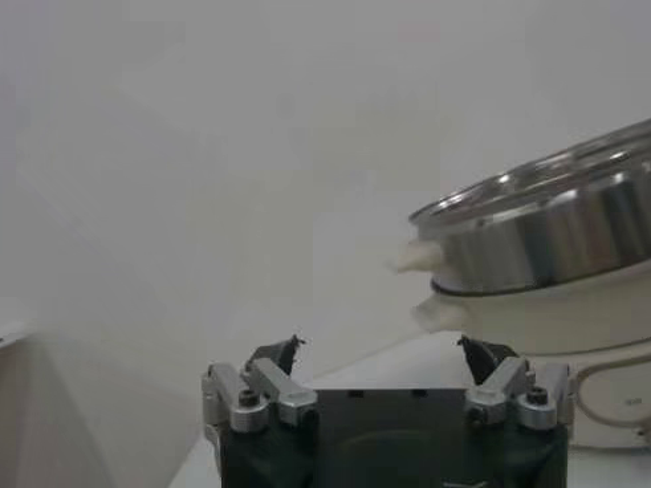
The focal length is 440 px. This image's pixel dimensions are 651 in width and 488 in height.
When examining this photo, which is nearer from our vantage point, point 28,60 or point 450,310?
point 450,310

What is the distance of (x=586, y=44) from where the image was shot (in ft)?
2.233

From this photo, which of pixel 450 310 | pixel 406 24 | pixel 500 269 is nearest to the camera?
pixel 500 269

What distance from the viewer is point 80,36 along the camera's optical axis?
2.300 feet

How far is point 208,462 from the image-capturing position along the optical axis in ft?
2.001

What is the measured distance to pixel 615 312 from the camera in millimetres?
278

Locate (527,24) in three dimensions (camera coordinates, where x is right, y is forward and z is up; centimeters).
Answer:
(32.5, 67.8, 35.3)

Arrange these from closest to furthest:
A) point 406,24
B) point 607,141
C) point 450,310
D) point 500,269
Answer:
point 500,269
point 450,310
point 607,141
point 406,24

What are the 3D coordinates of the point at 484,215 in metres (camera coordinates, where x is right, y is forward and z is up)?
(0.117, 0.311, 0.021)

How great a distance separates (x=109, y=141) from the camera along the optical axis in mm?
721

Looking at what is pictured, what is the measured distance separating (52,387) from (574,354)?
0.827 meters

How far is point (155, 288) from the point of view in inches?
29.57

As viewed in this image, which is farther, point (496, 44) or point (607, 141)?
point (496, 44)

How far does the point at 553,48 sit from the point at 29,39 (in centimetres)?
82.8

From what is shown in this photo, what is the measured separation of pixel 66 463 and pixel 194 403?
0.257 meters

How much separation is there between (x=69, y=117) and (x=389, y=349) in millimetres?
638

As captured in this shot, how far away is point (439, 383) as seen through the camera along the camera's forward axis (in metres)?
0.556

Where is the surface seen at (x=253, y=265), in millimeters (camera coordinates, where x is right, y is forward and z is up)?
(-118, 740, -37)

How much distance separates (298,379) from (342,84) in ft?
1.640

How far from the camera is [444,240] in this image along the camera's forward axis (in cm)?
35.4

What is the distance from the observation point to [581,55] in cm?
68.3

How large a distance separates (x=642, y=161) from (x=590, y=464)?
0.223 m
